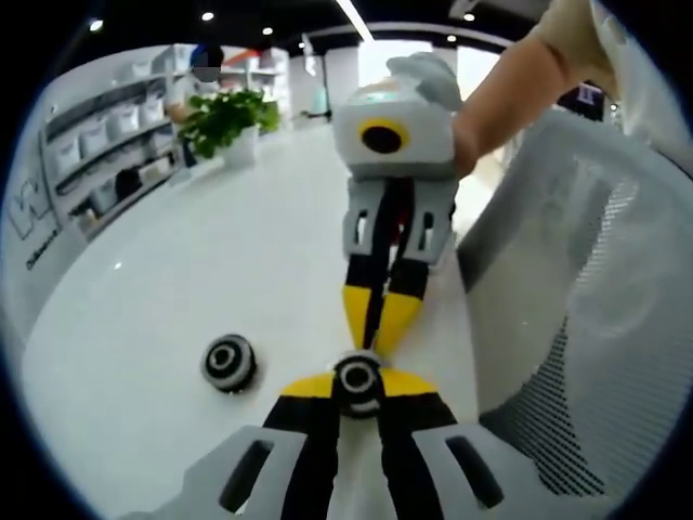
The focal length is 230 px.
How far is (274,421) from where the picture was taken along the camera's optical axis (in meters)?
0.062

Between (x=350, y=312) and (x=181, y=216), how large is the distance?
47.8cm

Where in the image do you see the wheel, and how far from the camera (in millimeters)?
(357, 375), 129 millimeters

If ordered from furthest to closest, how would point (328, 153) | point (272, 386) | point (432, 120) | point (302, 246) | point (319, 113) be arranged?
1. point (319, 113)
2. point (328, 153)
3. point (302, 246)
4. point (272, 386)
5. point (432, 120)

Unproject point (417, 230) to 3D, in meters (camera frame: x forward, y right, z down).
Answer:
(0.141, 0.040, -0.023)

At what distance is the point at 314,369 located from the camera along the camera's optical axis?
145mm

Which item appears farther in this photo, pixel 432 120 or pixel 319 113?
pixel 319 113

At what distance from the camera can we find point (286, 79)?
3204 mm

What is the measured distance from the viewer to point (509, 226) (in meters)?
0.186

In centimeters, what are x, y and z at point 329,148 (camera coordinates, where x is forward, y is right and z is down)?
(67.1, -7.7, -37.9)

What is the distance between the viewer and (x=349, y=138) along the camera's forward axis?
110mm

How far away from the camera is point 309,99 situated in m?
3.669

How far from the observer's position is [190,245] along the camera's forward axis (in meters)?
0.292

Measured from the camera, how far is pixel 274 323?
0.179 metres

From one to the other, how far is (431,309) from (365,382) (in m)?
0.087

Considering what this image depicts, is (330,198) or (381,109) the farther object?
(330,198)

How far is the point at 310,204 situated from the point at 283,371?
0.867 ft

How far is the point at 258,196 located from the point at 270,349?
1.095ft
